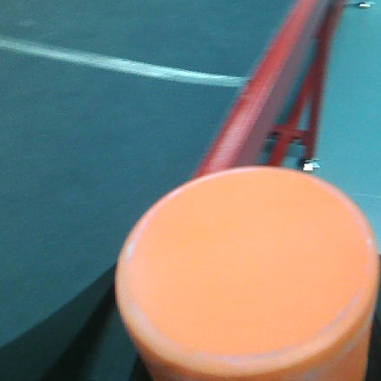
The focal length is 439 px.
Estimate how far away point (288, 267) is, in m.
0.084
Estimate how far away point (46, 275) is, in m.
0.387
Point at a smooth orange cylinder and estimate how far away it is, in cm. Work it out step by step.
Position in the image: (246, 267)
Edge pixels: (116, 278), (378, 278)
Size in the image = 378 - 116 = 262 px
Physical size: about 4.9 cm
Distance from the camera = focal length * physical size / size in the image = 439 * 4.9 / 262 = 8.2 cm
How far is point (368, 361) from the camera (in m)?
0.091
